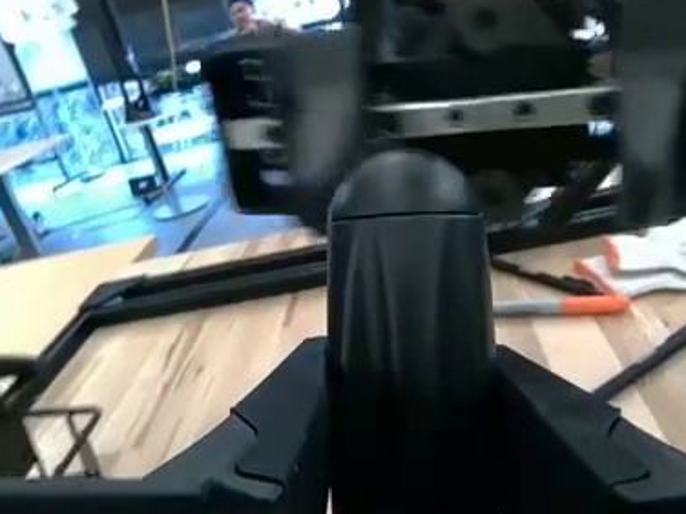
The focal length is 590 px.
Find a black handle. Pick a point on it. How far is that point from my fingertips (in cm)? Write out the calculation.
Where the fingertips would meet: pixel (407, 371), depth ~ 11.0 cm
Black handle: pixel (402, 325), depth ~ 9.0 cm
Ahead = object depth - fingertip depth = 9.0 - 11.0 = -2.0 cm
Right of the fingertips ~ -0.3 cm
Down from the fingertips ~ -1.0 cm
Straight-line distance = sqrt(ahead**2 + right**2 + down**2) = sqrt((-2.0)**2 + (-0.3)**2 + (-1.0)**2) = 2.3 cm
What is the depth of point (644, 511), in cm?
5.3
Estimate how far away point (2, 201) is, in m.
3.474
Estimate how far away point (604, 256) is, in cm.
51.9
